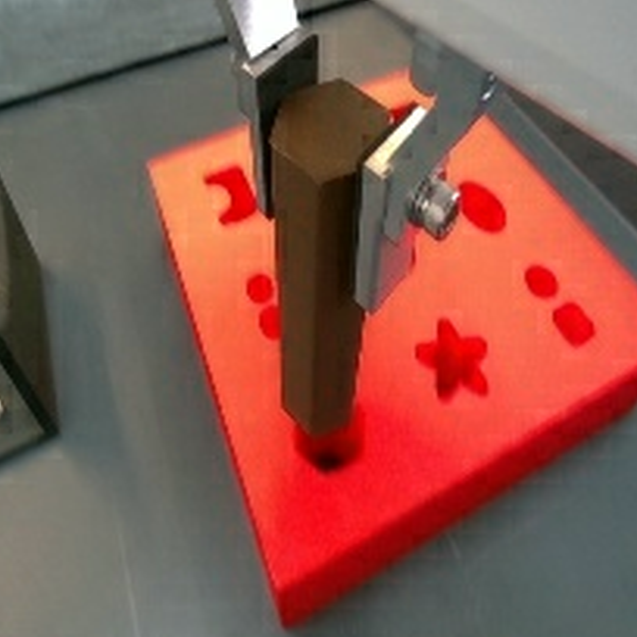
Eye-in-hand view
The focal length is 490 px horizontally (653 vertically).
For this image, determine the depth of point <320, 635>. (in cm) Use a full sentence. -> The camera sees point <320, 635> at a depth of 23.0 cm.
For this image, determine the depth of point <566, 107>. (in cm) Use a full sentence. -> The camera sees point <566, 107> at a depth of 6.9 cm.
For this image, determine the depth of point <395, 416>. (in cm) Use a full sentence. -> The camera sees point <395, 416> at a depth of 23.1 cm.
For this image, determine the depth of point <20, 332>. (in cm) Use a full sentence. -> The camera sees point <20, 332> at a depth of 25.6 cm.
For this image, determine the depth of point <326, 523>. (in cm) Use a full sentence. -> The camera sees point <326, 523> at a depth of 20.6 cm.
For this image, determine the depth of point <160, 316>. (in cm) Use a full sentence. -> The camera sees point <160, 316> at a depth of 32.3 cm.
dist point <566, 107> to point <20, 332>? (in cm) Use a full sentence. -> Going straight from point <566, 107> to point <20, 332> covers 27.2 cm.
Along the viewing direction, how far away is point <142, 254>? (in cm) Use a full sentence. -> Looking through the camera, point <142, 254> is about 35.2 cm away.
